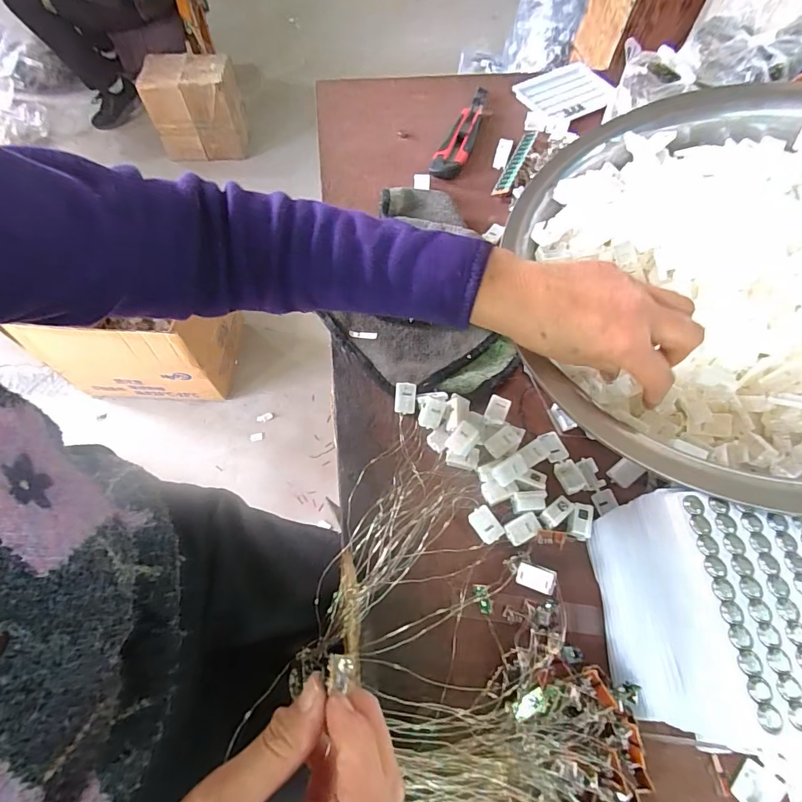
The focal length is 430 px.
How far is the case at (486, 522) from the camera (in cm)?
34.4
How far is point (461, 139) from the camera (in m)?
0.558
